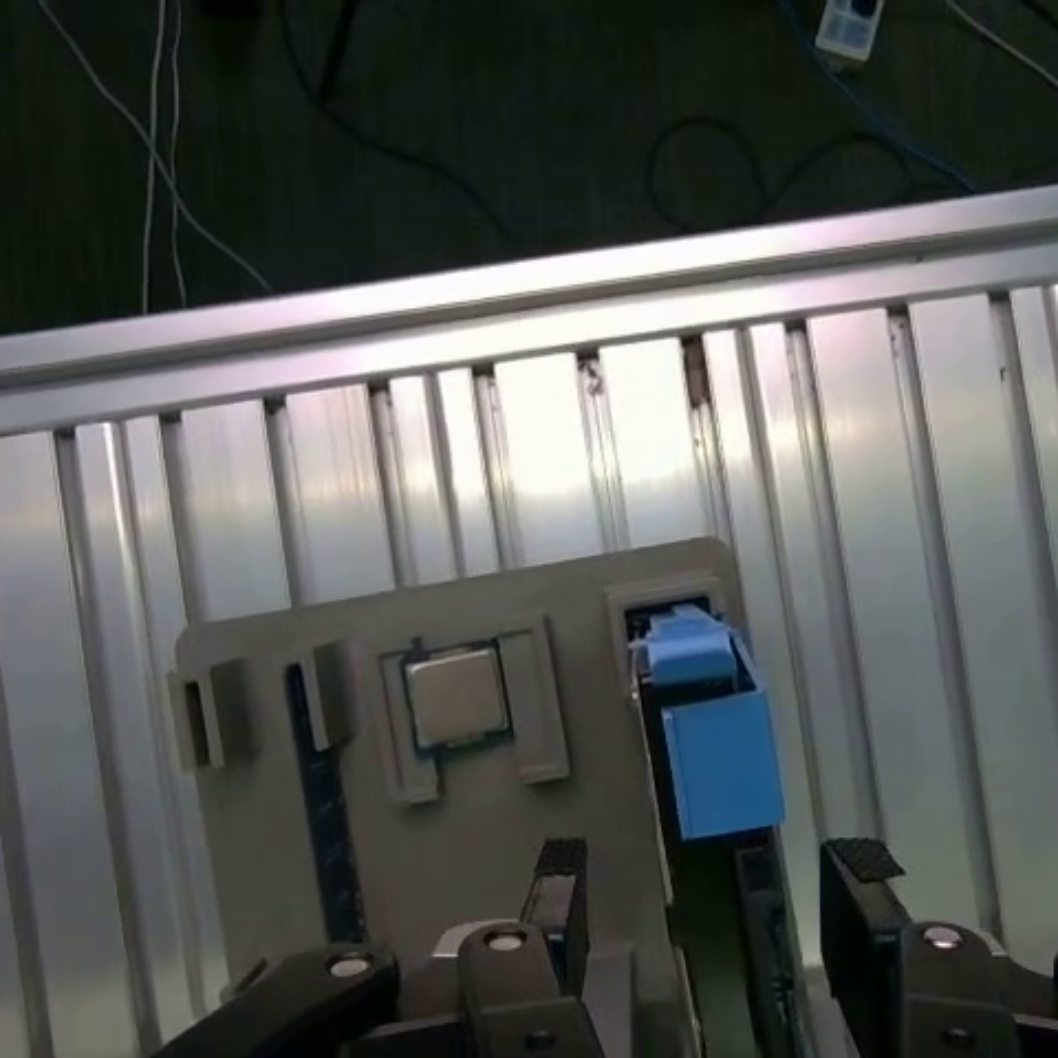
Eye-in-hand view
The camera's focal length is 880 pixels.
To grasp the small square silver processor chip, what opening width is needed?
About 3.2 centimeters.
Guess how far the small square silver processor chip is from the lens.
About 31.0 centimeters.
